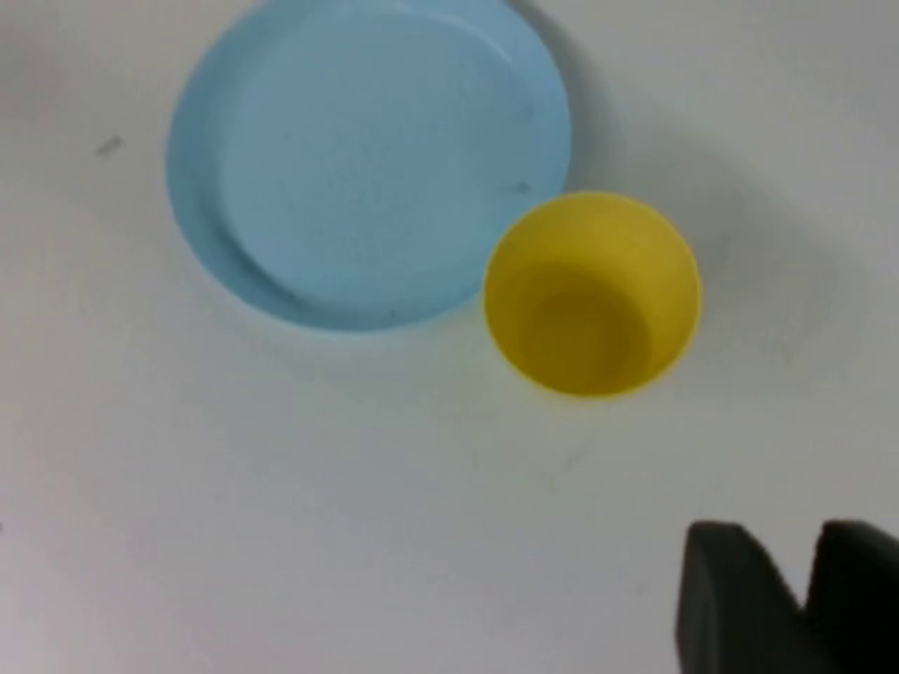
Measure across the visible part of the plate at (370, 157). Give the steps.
Actual size ≈ 18.8 cm
Edges: (166, 165), (568, 165)
Size in the image = 568 − 166 = 402 px
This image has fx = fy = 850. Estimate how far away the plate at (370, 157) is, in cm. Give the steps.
Depth = focal length × actual size / size in the image = 850 × 18.8 / 402 = 39.8 cm
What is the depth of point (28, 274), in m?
0.418
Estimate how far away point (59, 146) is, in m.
0.430
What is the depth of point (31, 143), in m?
0.432
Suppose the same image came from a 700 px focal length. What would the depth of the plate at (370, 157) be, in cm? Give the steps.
Depth = focal length × actual size / size in the image = 700 × 18.8 / 402 = 32.7 cm
